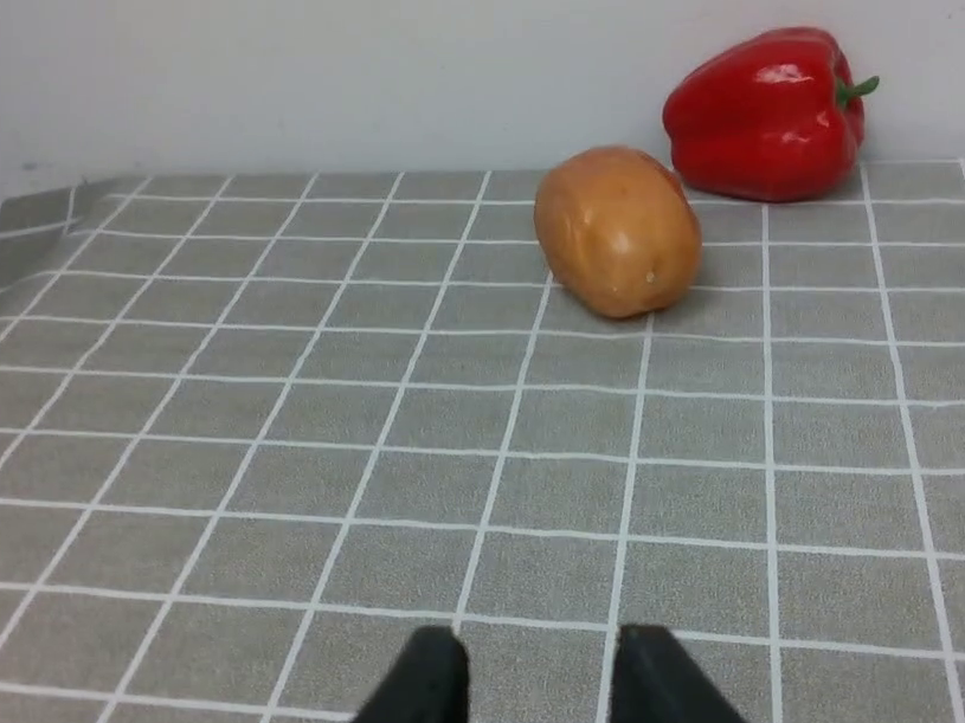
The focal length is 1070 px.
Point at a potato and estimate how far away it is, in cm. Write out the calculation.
Location: (615, 217)
Endpoints: (550, 265), (686, 199)
Span in the image = √((686 - 550)² + (265 - 199)²) = 151 px
Physical span ≈ 5.9 cm
Depth = focal length × physical span / span in the image = 1070 × 5.9 / 151 = 41.8 cm
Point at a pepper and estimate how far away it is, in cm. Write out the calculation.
Location: (763, 120)
Endpoints: (670, 95), (865, 126)
Span in the image = √((865 - 670)² + (126 - 95)²) = 197 px
Physical span ≈ 9.0 cm
Depth = focal length × physical span / span in the image = 1070 × 9.0 / 197 = 48.9 cm
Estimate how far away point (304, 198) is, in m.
0.547
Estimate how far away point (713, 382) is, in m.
0.399
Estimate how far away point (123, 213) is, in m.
0.550
